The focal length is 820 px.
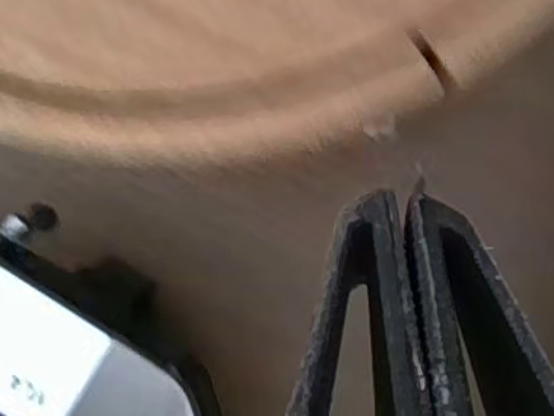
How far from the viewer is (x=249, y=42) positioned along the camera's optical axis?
11.15 inches

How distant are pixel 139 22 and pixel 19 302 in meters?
0.416

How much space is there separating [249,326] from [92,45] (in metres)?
0.583

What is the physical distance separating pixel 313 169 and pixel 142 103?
55.5 cm

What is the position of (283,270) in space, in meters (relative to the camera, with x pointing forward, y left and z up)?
(0.837, -0.007, -0.064)

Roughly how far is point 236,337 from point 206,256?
0.089m

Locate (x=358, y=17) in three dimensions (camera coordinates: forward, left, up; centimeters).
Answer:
(28.3, -2.8, 6.5)

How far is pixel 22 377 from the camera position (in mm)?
644

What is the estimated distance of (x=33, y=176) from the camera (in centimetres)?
87.6

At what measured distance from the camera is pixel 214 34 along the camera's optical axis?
28.3cm

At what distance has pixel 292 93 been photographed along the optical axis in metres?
0.287

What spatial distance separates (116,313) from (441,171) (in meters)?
0.348

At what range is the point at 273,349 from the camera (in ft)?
2.732

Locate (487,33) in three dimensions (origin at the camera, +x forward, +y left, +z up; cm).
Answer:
(28.0, -7.2, 5.9)

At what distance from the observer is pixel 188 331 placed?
2.781ft

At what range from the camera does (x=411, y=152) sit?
2.713 feet

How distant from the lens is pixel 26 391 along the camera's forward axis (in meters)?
0.644
